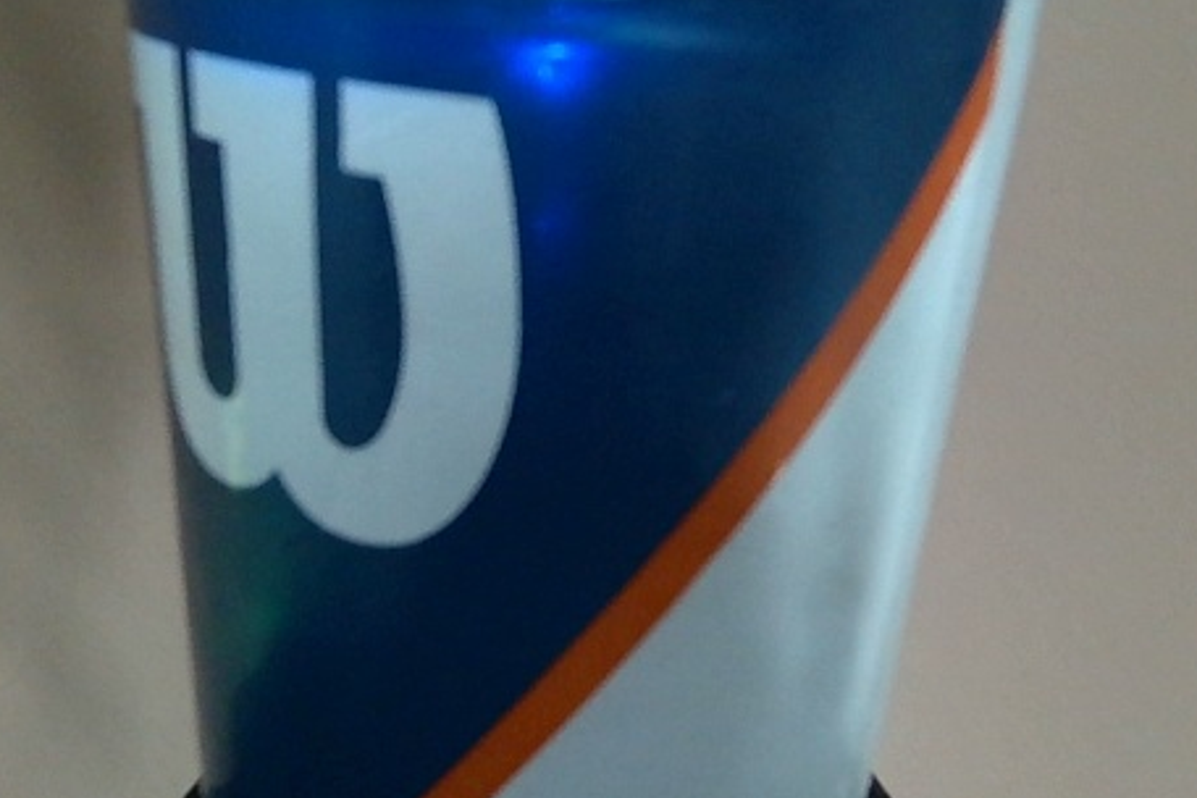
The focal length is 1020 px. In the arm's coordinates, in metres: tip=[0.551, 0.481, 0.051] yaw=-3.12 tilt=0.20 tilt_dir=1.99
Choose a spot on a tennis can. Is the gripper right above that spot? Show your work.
Tennis can: pixel (555, 329)
Going straight down, the gripper lands at: (538, 577)
Gap right in the image: about 0.002 m
Gap up in the image: about 0.085 m
Image right, in the arm's axes = (cos(yaw), sin(yaw)) = (cos(-3.12), sin(-3.12)) = (-1.000, -0.022)
Image up, in the arm's axes = (-sin(yaw), cos(yaw)) = (0.022, -1.000)
Move = gap right * image right + gap up * image up = 0.002 * (-1.000, -0.022) + 0.085 * (0.022, -1.000) = (0.000, -0.085) m
New position = tip + move = (0.551, 0.481) + (0.000, -0.085) = (0.551, 0.396) m
Distance to move = sqrt(0.000^2 + (-0.085)^2) = 0.085 m
Lined up (within 0.02 m)? 0.085 >= 0.02, so no
